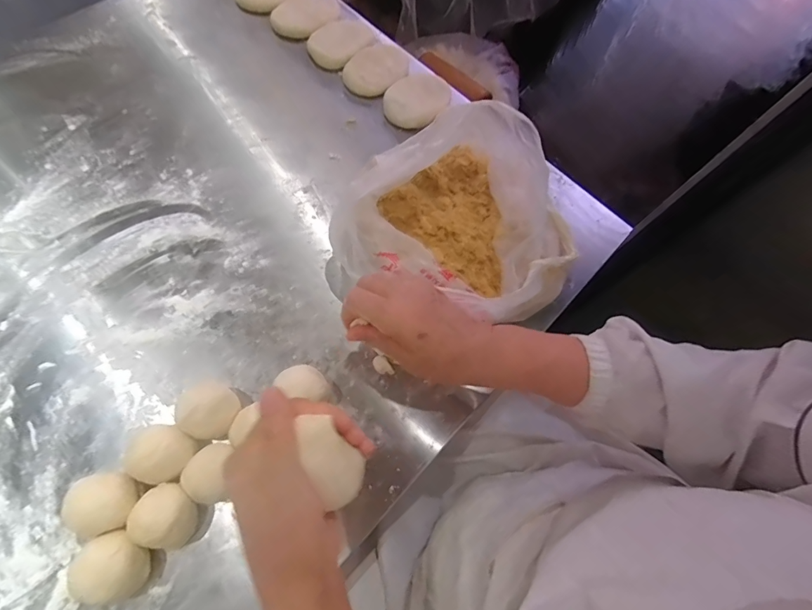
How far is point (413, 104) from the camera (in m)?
0.564
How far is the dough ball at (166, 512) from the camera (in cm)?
35.3
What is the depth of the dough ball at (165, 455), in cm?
36.8
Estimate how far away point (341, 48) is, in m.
0.594
